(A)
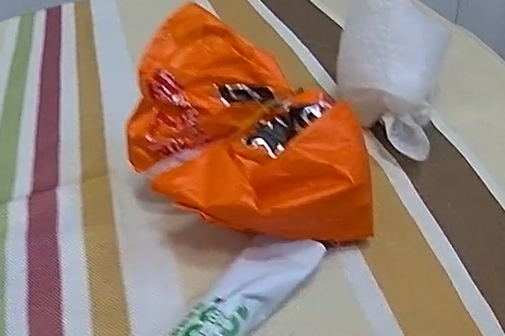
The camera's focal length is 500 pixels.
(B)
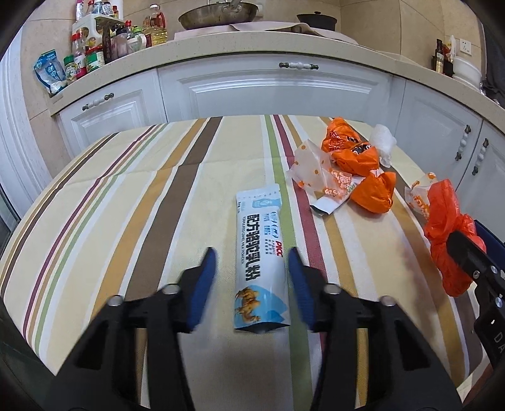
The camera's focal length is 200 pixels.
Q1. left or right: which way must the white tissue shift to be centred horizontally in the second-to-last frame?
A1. left

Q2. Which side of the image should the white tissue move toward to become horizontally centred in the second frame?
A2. left

